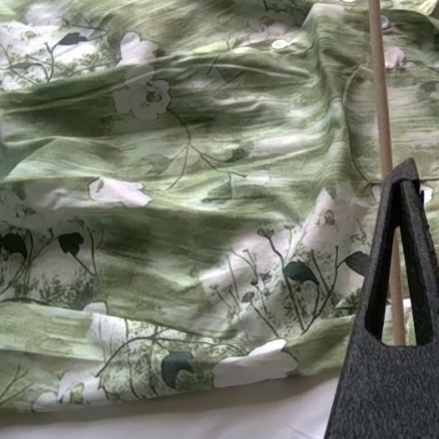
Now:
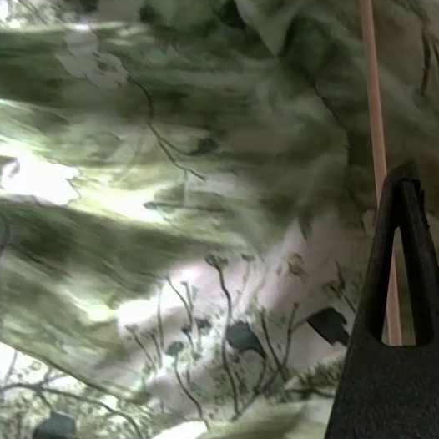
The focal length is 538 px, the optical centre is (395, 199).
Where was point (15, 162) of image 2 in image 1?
[98, 180]
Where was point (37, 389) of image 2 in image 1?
[152, 339]
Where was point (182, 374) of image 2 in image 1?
[259, 307]
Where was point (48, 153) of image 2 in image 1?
[114, 174]
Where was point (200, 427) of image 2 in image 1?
[282, 342]
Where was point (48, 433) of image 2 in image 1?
[173, 362]
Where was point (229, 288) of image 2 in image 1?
[279, 249]
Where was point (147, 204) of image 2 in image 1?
[204, 199]
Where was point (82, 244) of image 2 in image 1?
[159, 235]
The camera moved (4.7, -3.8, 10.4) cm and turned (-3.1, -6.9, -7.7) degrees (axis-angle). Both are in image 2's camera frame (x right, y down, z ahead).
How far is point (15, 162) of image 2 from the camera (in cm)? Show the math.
Same point in image 1: (98, 180)
Lens distortion: small
Corrected for the turn = (98, 180) rotated by (3.1, 6.9, 7.7) degrees = (183, 119)
Disparity in x = 183 − 15 = 168 px
Pixels from centre = 183 − 395 = -212 px
Depth = (focal length × move right − pixels from centre × move ahead) / disparity = (538 × 4.7 − (-212) × 10.4) / 168 = (2528.6 − (-2204.8)) / 168 = 4733.4 / 168 = 28.2 cm
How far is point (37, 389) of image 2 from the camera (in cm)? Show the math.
Same point in image 1: (152, 339)
Lens distortion: small
Corrected for the turn = (152, 339) rotated by (3.1, 6.9, 7.7) degrees = (215, 275)
Disparity in x = 215 − 37 = 178 px
Pixels from centre = 215 − 395 = -180 px
Depth = (focal length × move right − pixels from centre × move ahead) / disparity = (538 × 4.7 − (-180) × 10.4) / 178 = (2528.6 − (-1872)) / 178 = 4400.6 / 178 = 24.7 cm
